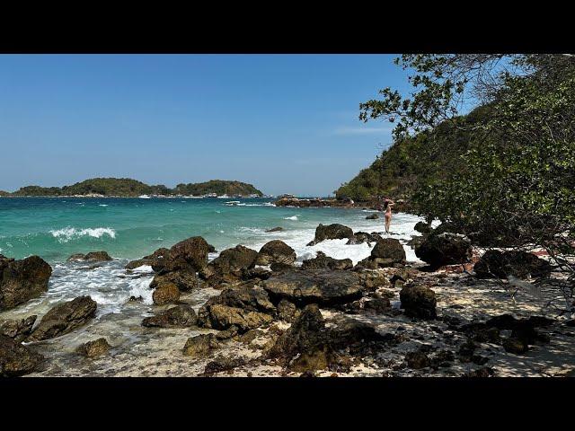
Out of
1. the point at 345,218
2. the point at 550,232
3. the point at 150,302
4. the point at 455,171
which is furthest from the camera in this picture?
the point at 345,218

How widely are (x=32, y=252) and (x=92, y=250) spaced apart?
3.41 m

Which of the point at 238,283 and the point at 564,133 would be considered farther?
the point at 238,283

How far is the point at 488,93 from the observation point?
7.49 m

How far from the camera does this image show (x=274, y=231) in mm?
31094

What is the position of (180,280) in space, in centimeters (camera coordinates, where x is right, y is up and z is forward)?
(-387, -235, 1305)

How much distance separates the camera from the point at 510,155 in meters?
4.70

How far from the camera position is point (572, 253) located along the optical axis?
428cm

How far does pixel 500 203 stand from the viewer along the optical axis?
4.99 m

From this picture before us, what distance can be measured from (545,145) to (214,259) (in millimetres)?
14593

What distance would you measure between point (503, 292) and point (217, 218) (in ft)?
119

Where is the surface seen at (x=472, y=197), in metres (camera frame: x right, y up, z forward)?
(2.72, 0.26, 5.34)

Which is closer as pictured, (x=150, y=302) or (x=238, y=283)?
(x=150, y=302)

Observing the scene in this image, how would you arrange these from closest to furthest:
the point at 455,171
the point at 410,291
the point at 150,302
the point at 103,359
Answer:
1. the point at 455,171
2. the point at 103,359
3. the point at 410,291
4. the point at 150,302

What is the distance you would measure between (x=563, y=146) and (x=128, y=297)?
482 inches

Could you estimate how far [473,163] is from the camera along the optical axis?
5176mm

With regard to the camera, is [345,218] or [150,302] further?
[345,218]

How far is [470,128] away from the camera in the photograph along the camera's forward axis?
6.18 meters

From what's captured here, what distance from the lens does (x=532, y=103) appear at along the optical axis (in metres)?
4.97

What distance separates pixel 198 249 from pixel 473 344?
12.1 metres

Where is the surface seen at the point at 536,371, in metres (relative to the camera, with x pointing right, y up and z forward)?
(4.02, -2.51, 5.84)

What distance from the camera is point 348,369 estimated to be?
643 centimetres

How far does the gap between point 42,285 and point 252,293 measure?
8.12 meters
